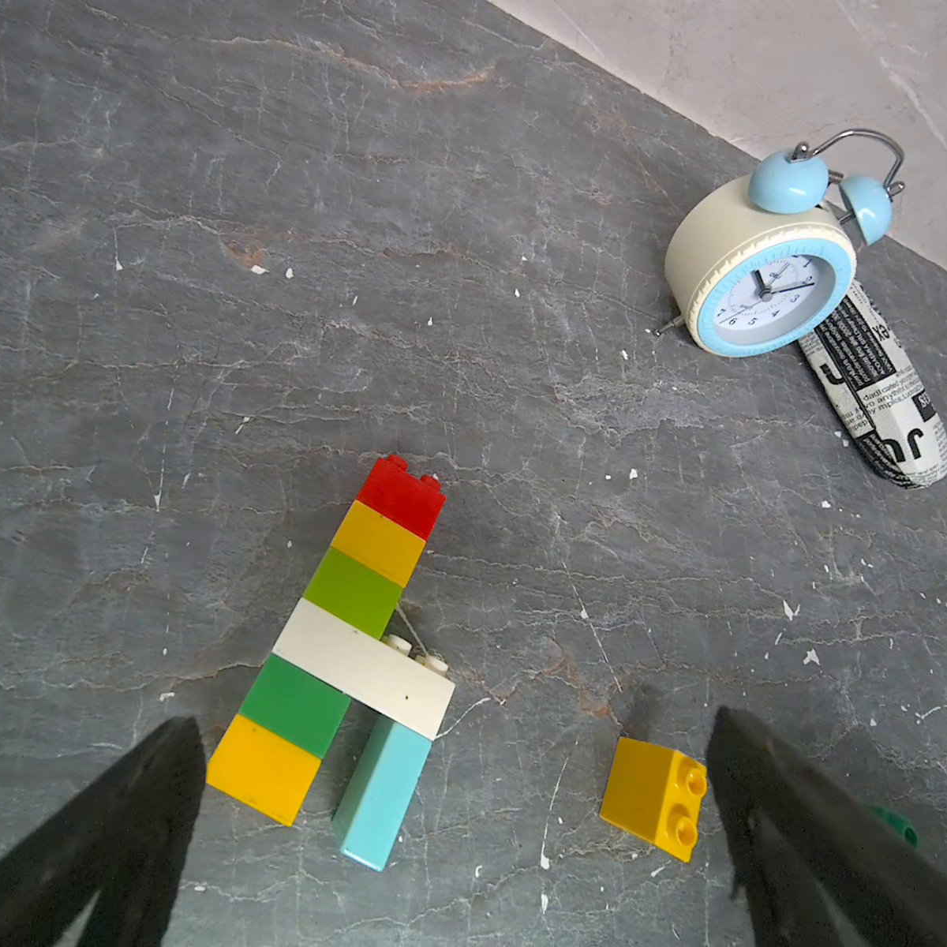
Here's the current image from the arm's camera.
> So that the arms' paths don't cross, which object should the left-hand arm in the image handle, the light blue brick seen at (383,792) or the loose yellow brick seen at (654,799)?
the light blue brick
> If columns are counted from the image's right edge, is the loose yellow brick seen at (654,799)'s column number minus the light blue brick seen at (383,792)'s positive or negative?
negative
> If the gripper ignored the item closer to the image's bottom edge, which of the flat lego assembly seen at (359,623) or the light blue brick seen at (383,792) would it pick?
the flat lego assembly
